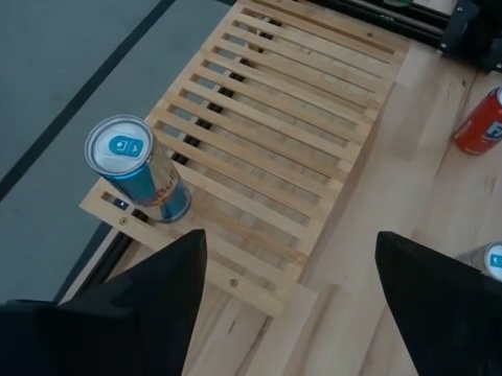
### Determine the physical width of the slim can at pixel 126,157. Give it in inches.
1.9 inches

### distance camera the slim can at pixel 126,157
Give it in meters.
0.250 meters

